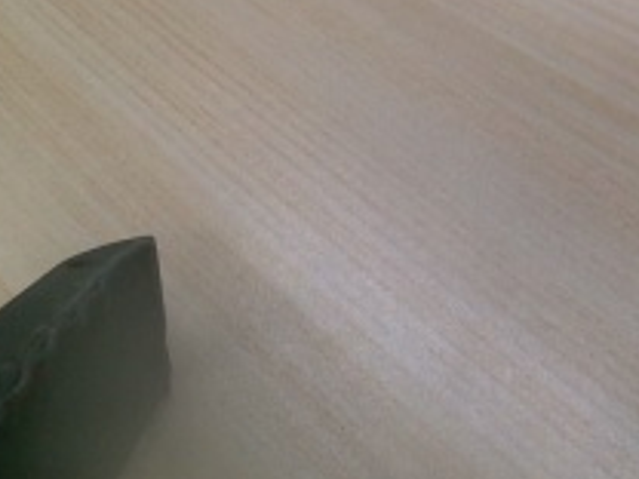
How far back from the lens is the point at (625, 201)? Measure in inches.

4.3 inches

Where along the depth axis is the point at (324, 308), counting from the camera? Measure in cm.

10.7 centimetres

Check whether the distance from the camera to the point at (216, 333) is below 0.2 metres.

Yes

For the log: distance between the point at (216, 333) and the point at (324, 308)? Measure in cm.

1.7 centimetres

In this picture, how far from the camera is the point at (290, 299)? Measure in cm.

10.8 centimetres

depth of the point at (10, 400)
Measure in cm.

6.0 centimetres

